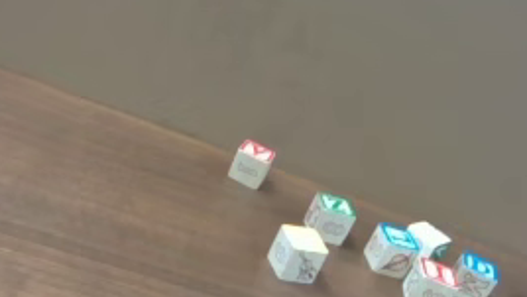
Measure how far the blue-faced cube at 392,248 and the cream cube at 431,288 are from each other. Between the blue-faced cube at 392,248 and the cream cube at 431,288, the distance is 0.045 m.
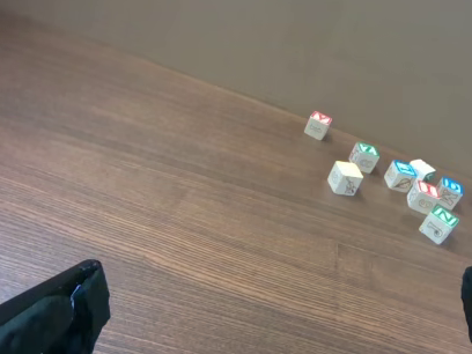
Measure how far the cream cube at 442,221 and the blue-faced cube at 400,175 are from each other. Between the cream cube at 442,221 and the blue-faced cube at 400,175, the distance is 0.092 m.
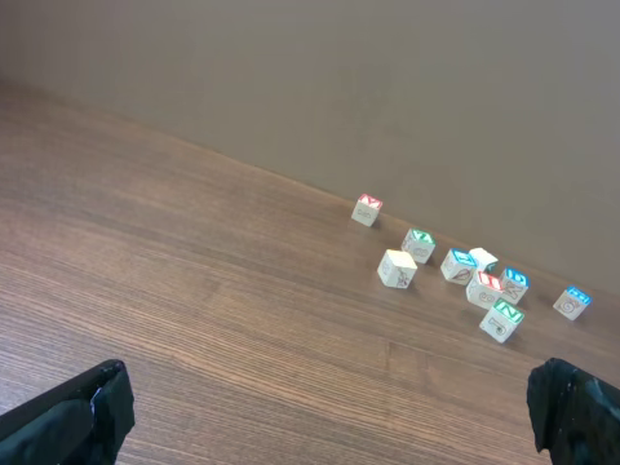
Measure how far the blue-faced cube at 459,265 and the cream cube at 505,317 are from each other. Between the blue-faced cube at 459,265 and the cream cube at 505,317, the distance is 0.091 m.
